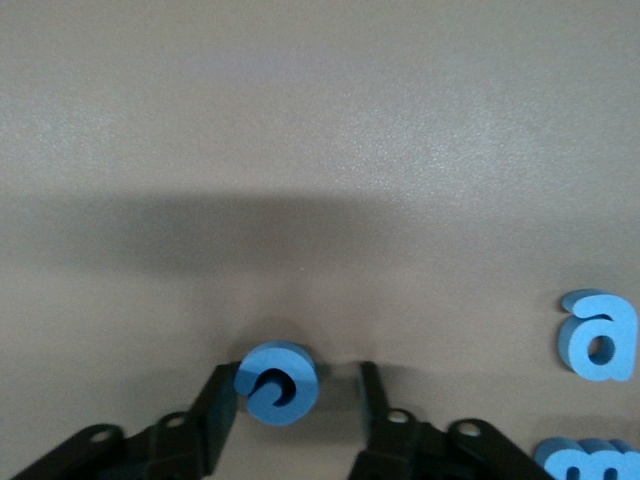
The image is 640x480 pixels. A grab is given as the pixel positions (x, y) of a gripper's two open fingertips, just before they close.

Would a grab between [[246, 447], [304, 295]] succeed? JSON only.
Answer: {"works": true}

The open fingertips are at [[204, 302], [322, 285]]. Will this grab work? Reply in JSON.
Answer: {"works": false, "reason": "misses"}

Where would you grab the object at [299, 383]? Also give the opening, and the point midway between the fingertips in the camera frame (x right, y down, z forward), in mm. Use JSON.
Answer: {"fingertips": [[215, 355], [345, 399]], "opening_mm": 53, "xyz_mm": [-16, 53, 150]}

